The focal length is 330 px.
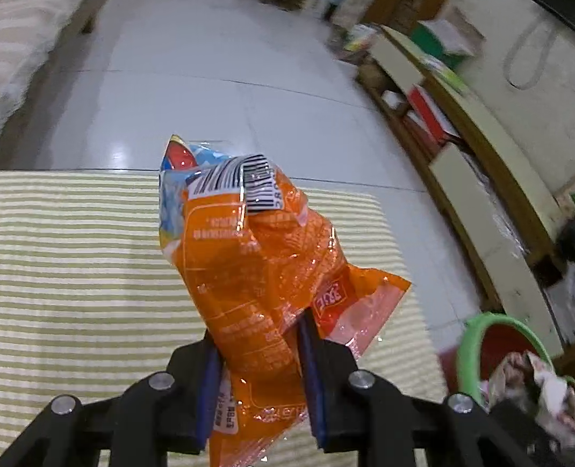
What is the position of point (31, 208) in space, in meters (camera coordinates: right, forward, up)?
(-0.250, 0.253, 0.025)

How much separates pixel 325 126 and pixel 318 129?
0.058m

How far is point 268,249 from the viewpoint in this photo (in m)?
0.101

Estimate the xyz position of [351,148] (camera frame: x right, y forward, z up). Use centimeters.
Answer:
(28.0, 138.1, 36.6)

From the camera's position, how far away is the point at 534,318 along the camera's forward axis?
91.0 cm

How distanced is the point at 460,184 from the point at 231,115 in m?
0.964

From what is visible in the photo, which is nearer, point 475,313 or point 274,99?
point 475,313

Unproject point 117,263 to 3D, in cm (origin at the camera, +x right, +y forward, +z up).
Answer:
(-14.9, 26.5, -2.7)

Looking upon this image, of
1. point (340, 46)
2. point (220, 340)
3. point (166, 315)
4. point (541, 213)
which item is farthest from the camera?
point (340, 46)

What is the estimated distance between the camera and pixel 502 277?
104.8 cm

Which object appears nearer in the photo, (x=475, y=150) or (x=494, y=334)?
(x=494, y=334)

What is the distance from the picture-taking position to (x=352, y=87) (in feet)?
5.914

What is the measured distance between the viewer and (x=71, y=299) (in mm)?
229

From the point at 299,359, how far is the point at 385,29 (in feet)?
6.447

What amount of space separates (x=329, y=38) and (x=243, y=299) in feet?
8.195

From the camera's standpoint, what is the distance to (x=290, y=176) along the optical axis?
1120 mm

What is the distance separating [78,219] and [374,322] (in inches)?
10.82

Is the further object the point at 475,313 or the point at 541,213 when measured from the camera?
the point at 475,313

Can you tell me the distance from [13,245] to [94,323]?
0.374 ft

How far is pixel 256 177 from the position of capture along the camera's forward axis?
10.1 centimetres

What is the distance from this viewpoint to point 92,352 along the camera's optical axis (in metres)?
0.214

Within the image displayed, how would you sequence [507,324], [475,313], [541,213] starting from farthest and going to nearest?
[475,313]
[541,213]
[507,324]

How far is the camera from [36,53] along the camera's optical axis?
0.520 m
